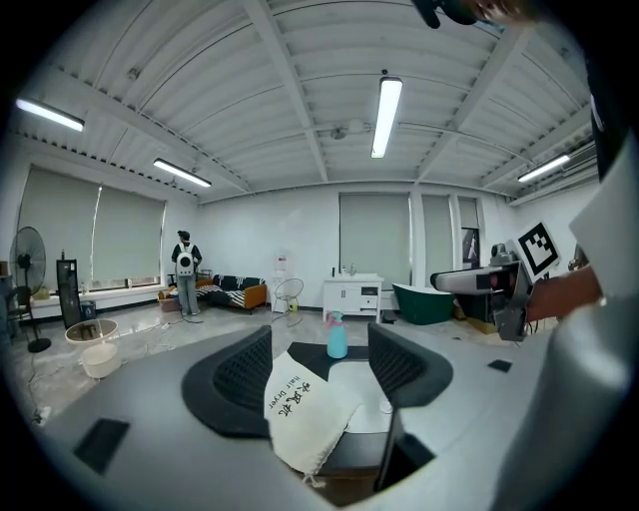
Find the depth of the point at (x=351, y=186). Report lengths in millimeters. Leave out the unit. 3009
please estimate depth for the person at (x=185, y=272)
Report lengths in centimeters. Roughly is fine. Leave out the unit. 210
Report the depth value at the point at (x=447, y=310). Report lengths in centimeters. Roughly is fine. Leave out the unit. 206
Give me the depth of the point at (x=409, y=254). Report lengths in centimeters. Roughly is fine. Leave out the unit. 286
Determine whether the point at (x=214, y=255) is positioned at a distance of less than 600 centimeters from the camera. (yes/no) yes
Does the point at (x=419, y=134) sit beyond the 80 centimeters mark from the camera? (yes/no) yes
